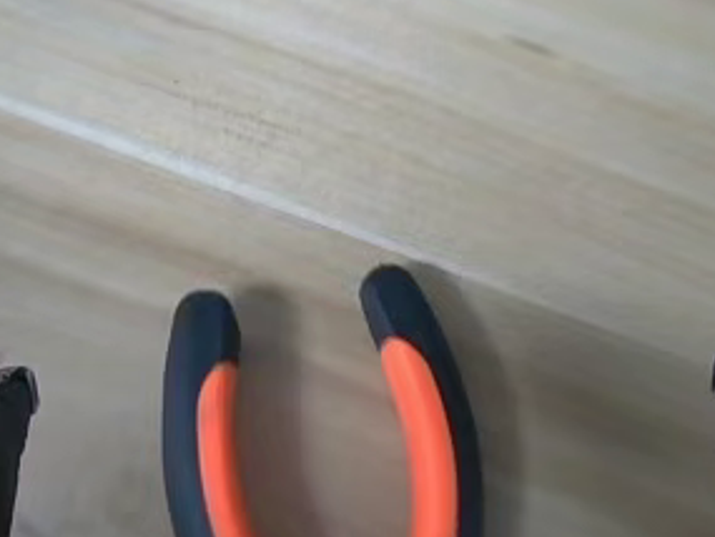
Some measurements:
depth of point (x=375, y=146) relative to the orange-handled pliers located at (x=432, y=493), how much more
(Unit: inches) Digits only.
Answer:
1.8
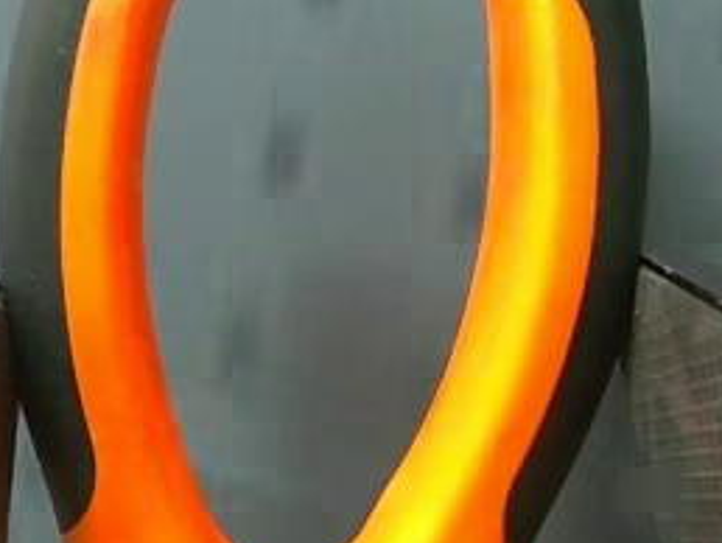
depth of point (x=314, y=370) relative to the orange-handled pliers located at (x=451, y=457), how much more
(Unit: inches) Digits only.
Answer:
1.9
